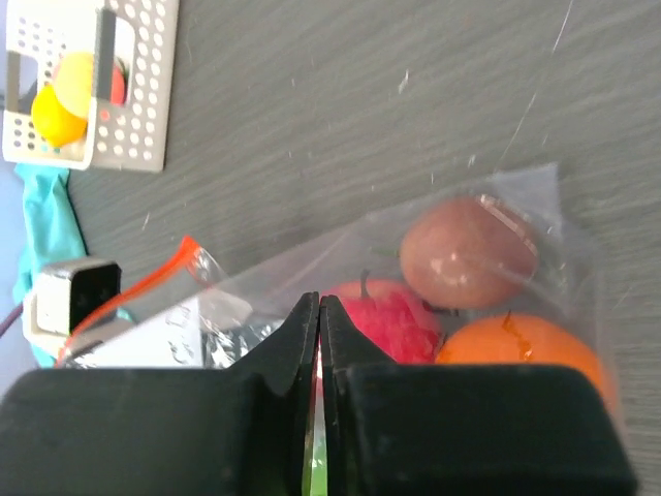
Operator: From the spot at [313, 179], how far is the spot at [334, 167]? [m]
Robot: I'd say 0.021 m.
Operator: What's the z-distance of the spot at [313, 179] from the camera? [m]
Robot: Maybe 0.314 m.
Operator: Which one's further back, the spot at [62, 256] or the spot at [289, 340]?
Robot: The spot at [62, 256].
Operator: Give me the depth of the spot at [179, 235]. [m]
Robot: Approximately 0.429 m.
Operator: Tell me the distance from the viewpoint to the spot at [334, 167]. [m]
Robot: About 0.301 m from the camera.
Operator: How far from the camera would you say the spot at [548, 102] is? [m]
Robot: That's 0.212 m.
